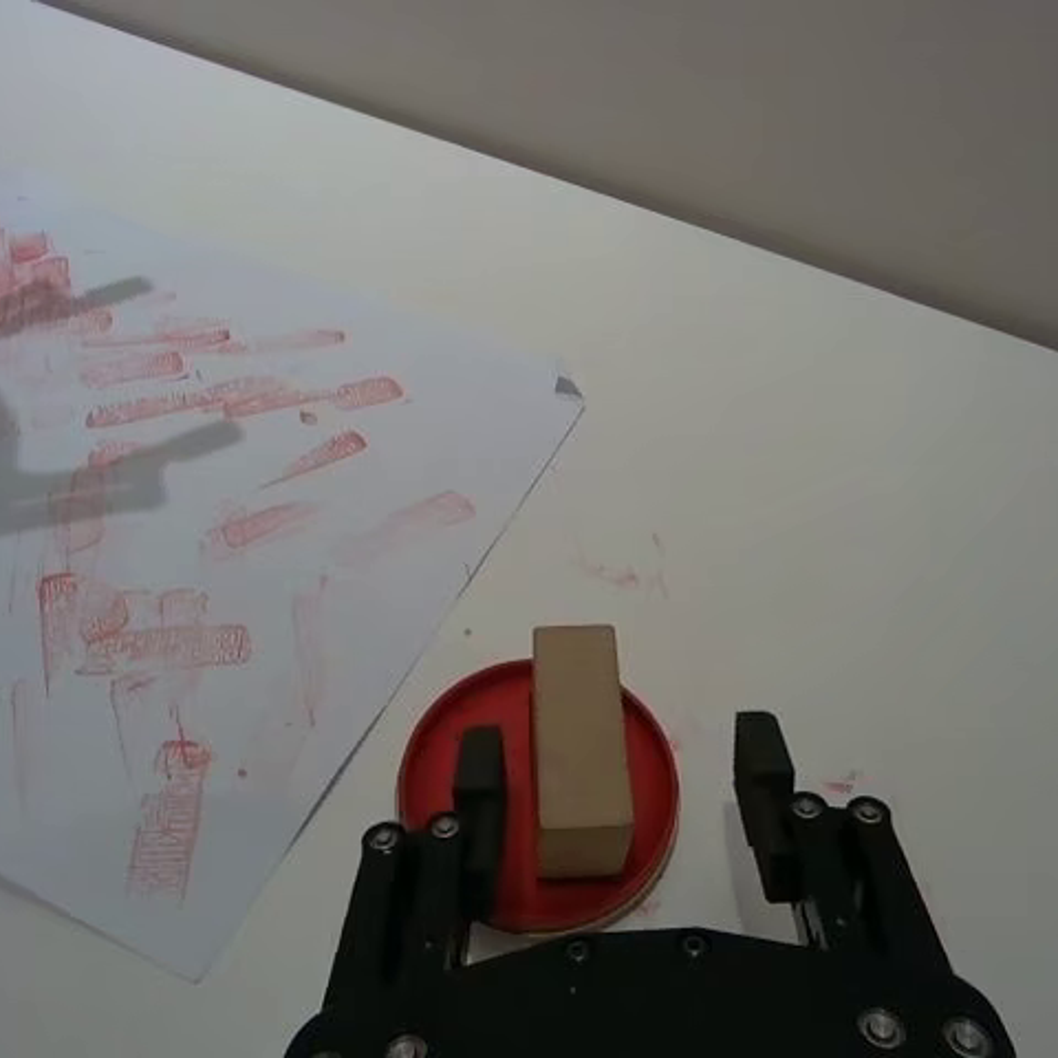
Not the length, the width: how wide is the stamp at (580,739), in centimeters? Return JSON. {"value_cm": 1.8}
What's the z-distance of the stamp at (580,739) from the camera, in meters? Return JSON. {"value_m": 0.177}
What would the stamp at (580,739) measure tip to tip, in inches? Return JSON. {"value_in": 2.1}
